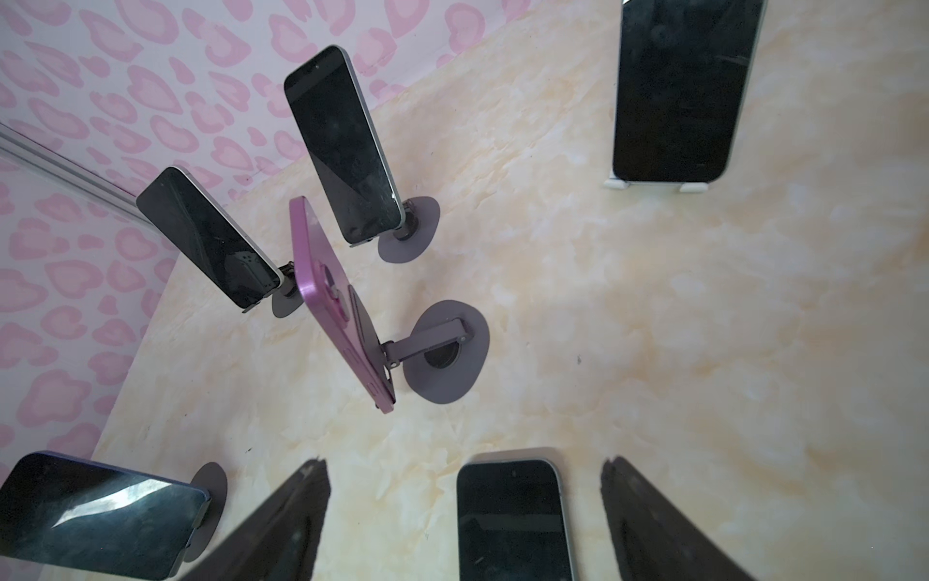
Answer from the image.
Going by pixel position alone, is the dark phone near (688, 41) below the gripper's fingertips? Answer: no
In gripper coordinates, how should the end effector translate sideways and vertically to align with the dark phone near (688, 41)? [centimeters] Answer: 13.6 centimeters to the right, then 12.5 centimeters up
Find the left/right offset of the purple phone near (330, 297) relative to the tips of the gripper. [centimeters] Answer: 5.8 centimeters to the left
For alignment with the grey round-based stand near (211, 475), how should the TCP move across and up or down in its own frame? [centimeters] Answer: 27.9 centimeters to the left, then 24.9 centimeters down
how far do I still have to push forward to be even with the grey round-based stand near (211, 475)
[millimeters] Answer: 180 millimeters
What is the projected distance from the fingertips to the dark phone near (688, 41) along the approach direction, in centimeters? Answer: 16.9 centimeters
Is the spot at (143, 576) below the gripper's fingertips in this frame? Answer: yes
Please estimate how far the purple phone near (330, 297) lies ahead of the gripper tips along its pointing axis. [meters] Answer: 0.071 meters
